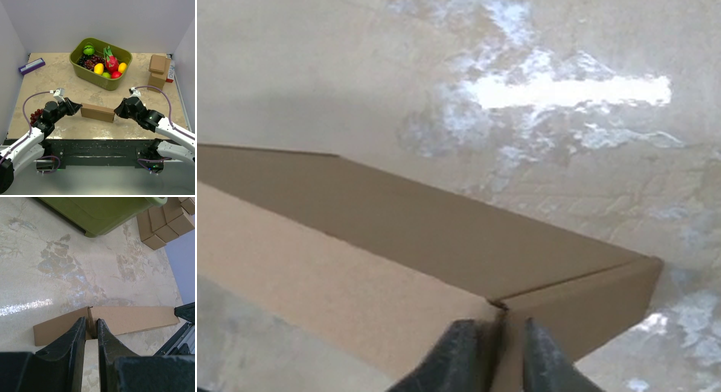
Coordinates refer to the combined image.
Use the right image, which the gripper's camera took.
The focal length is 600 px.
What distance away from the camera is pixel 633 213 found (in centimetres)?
25.8

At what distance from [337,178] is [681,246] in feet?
0.505

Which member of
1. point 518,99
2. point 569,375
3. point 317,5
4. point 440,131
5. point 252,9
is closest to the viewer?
point 569,375

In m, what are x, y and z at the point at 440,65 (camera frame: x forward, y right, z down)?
(0.316, -0.009, -0.066)

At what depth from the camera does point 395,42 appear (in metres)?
0.333

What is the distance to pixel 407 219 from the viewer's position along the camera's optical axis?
8.73 inches

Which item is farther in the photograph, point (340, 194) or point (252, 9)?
point (252, 9)

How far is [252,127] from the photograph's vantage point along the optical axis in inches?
15.94

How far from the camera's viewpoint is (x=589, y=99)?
26.9 cm

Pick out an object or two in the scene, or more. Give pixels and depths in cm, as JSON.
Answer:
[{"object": "box", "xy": [357, 246], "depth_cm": 16.7}]

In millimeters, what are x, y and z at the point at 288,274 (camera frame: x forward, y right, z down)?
(183, -51, 24)

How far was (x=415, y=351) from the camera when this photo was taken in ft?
0.508

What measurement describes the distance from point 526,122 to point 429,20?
0.079 meters

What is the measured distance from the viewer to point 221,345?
437mm

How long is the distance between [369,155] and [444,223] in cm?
13.3

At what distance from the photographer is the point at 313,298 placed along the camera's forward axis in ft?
0.580

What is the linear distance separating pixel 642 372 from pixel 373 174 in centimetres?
16.8
